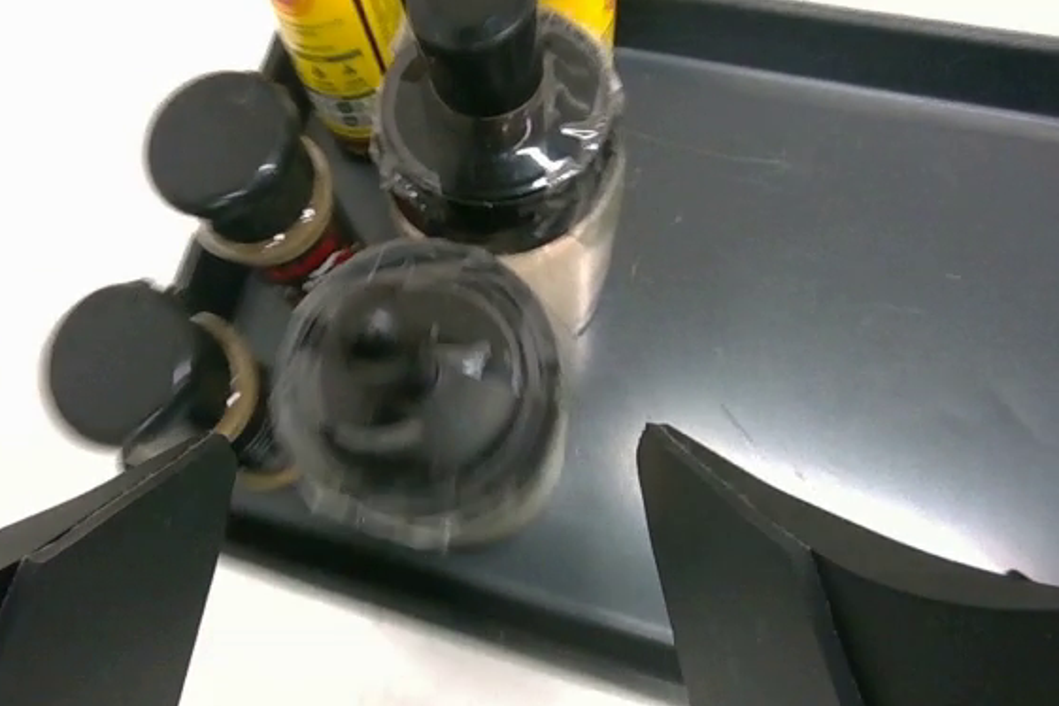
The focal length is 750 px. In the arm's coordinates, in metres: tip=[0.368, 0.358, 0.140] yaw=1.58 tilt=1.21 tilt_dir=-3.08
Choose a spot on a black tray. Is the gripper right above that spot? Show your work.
Black tray: pixel (801, 285)
Going straight down, the gripper lands at: (433, 446)
Offset right in the image: about 0.113 m
Offset up in the image: about 0.074 m
Image right, in the arm's axes = (cos(yaw), sin(yaw)) = (cos(1.58), sin(1.58)) = (-0.009, 1.000)
Image up, in the arm's axes = (-sin(yaw), cos(yaw)) = (-1.000, -0.009)
Move = offset right * image right + offset up * image up = 0.113 * (-0.009, 1.000) + 0.074 * (-1.000, -0.009) = (-0.075, 0.112) m
Goal = tip + move = (0.368, 0.358) + (-0.075, 0.112) = (0.293, 0.470) m
Distance to move = sqrt((-0.075)^2 + 0.112^2) = 0.135 m
Lined up (within 0.02 m)? 0.135 >= 0.02, so no
